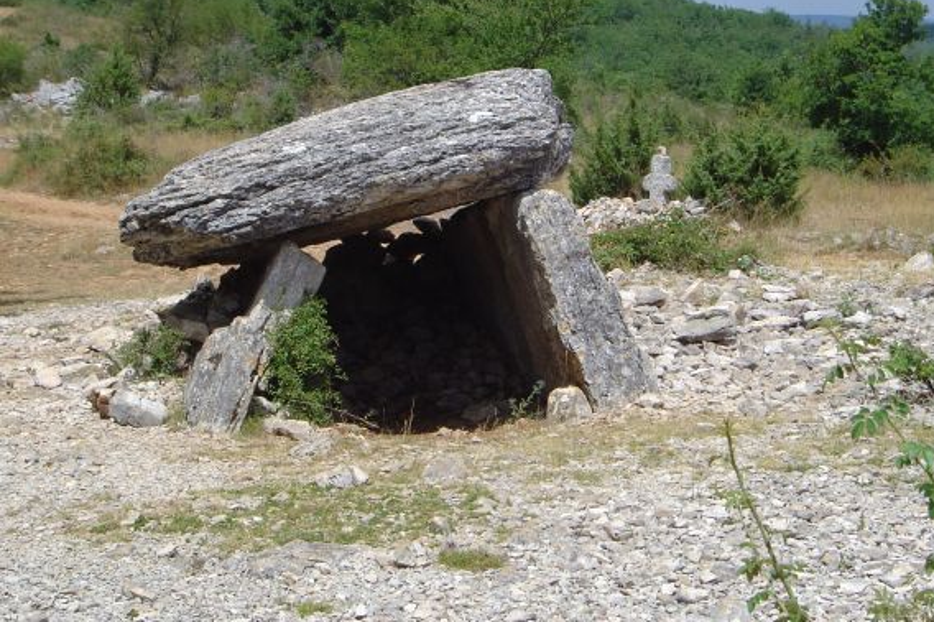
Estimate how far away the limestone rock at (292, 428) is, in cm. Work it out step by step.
Opposite edges: (263, 424), (315, 433)
Real size ≈ 34.2 cm
Size in the image = √((315 - 263)² + (433 - 424)²) = 53 px
Focal length ≈ 1360 px
Distance = focal length · real size / size in the image = 1360 · 34.2 / 53 = 877.6 cm
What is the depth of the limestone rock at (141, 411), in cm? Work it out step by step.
Opposite edges: (107, 404), (168, 416)
Real size ≈ 40.4 cm
Size in the image = √((168 - 107)² + (416 - 404)²) = 62 px
Distance = focal length · real size / size in the image = 1360 · 40.4 / 62 = 886.2 cm
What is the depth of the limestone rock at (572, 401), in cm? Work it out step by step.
Opposite edges: (545, 408), (591, 408)
Real size ≈ 30.2 cm
Size in the image = 591 - 545 = 46 px
Distance = focal length · real size / size in the image = 1360 · 30.2 / 46 = 892.9 cm
